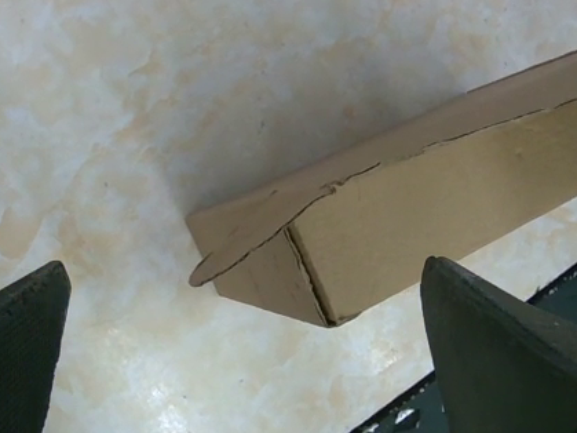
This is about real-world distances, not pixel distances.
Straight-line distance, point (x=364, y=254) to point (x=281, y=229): 1.4 inches.
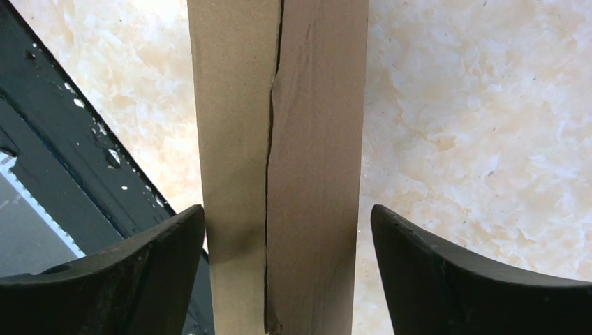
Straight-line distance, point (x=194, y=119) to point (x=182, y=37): 3.0 inches.
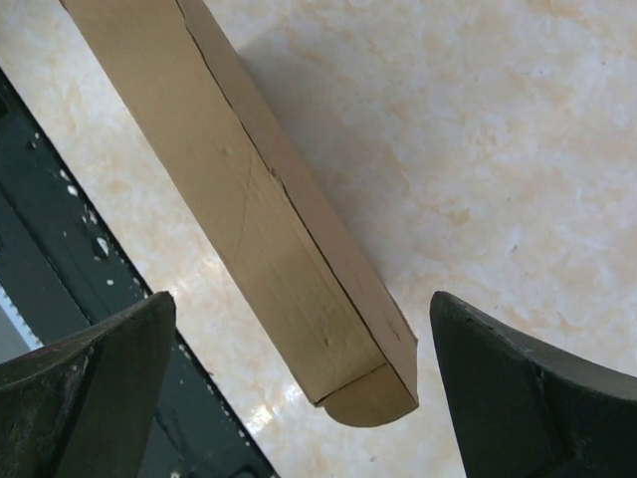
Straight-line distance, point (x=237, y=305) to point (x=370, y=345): 8.6 inches.
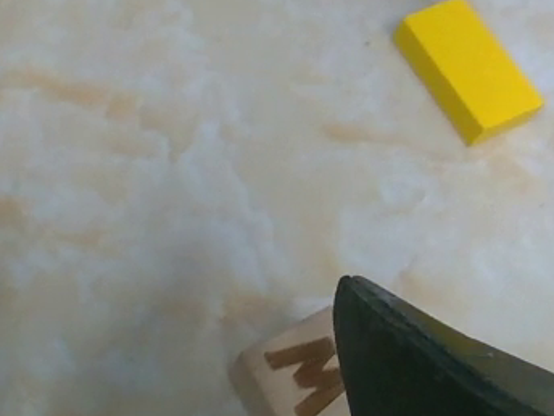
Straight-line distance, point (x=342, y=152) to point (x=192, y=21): 2.9 inches.
